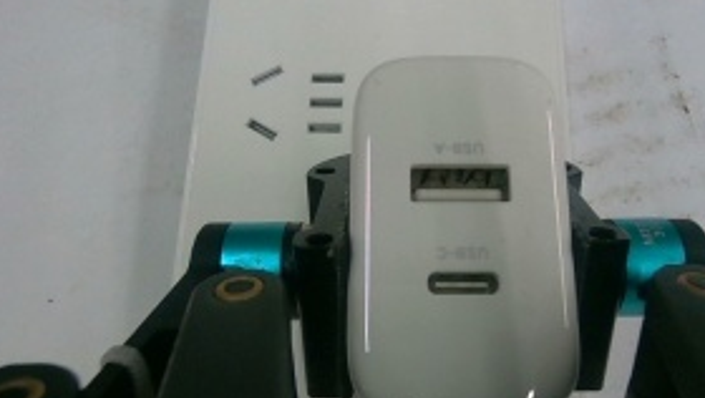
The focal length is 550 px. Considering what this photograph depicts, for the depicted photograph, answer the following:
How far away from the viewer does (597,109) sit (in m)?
0.154

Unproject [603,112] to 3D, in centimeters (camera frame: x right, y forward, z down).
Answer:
(7.2, 15.4, -2.5)

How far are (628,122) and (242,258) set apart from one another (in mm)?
120

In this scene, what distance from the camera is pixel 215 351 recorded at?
6.3 centimetres

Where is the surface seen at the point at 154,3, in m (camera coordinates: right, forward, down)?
(-0.061, 0.179, -0.060)

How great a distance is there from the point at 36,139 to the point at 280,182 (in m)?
0.088

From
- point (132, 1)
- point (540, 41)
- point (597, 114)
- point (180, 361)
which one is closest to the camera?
point (180, 361)

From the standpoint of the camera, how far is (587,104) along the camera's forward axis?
155mm

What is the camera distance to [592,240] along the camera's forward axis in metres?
0.076

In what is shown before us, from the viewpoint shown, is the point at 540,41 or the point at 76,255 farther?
the point at 76,255

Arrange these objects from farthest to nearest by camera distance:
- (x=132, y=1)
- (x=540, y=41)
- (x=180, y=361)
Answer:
(x=132, y=1) > (x=540, y=41) > (x=180, y=361)

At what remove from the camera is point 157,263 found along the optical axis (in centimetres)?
15.1

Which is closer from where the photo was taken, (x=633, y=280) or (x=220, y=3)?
(x=633, y=280)

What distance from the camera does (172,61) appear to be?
0.171m

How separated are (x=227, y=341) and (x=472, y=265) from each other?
32 millimetres

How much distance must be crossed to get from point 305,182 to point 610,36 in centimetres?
10.6

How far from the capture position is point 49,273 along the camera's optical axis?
153mm

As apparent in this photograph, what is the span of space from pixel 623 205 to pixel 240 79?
0.105 meters

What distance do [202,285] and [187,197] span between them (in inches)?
2.04

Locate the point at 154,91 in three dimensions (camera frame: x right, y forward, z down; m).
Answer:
(-0.058, 0.168, -0.031)

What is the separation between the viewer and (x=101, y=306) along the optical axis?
0.149 metres

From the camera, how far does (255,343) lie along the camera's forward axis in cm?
6.4

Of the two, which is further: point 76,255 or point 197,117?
point 76,255
